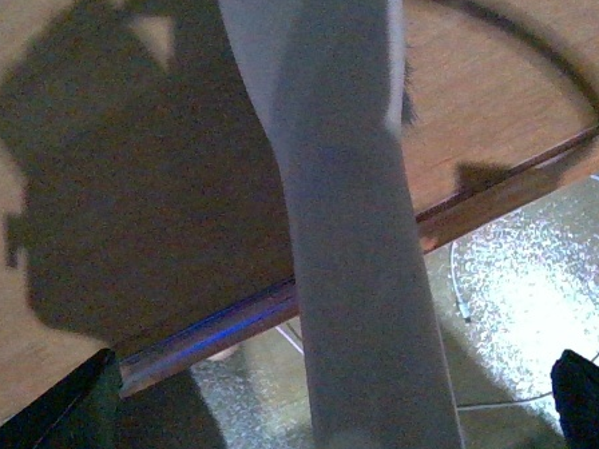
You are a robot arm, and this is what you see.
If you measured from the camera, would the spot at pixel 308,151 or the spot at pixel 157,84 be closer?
The spot at pixel 308,151.
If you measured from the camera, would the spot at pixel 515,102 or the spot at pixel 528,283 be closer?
The spot at pixel 515,102.
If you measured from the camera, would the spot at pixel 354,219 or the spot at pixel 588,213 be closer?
The spot at pixel 354,219.
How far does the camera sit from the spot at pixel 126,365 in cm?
18 centimetres.
